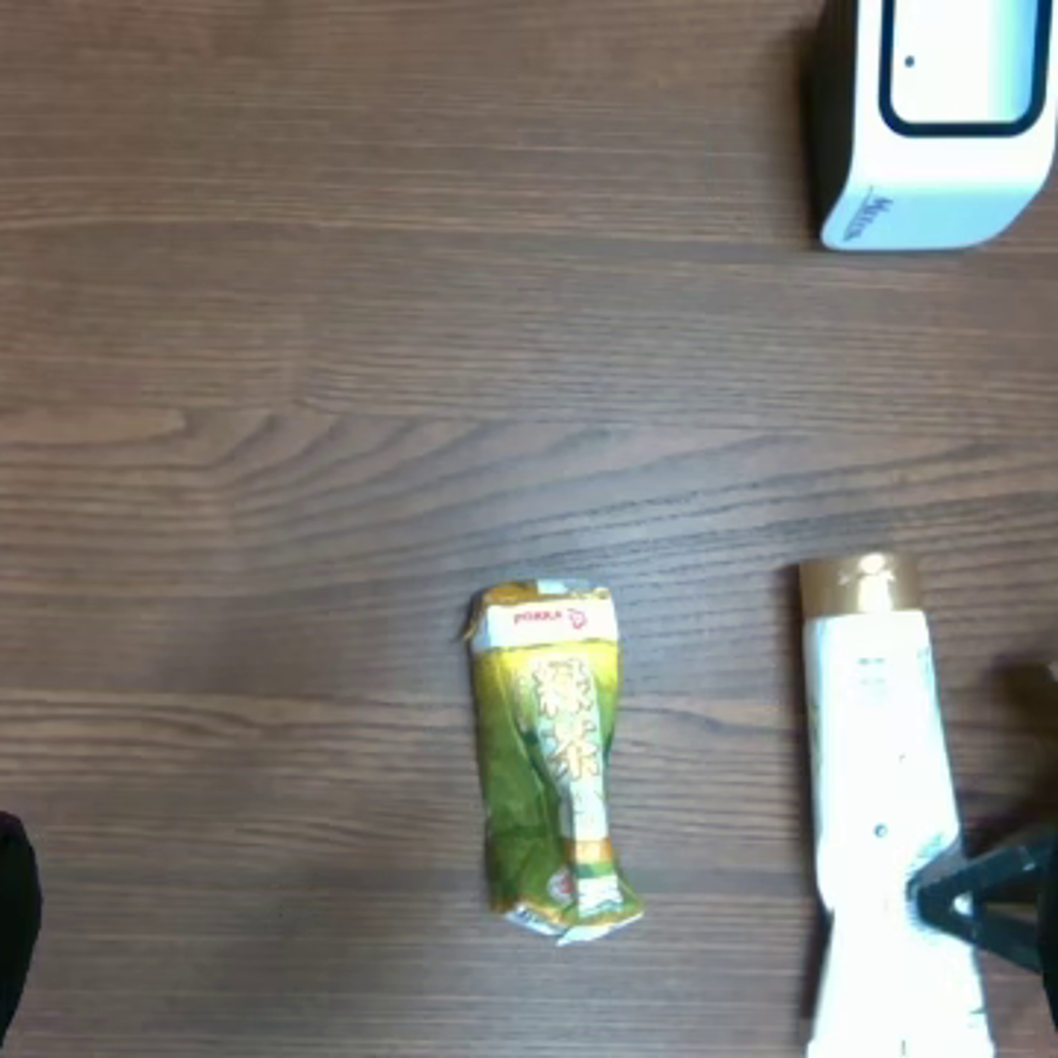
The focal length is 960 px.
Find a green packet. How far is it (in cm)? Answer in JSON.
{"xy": [548, 642], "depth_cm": 37.1}
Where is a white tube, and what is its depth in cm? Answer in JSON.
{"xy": [900, 985], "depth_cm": 37.7}
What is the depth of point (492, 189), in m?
0.442
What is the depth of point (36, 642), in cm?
39.8
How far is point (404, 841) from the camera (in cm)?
39.8
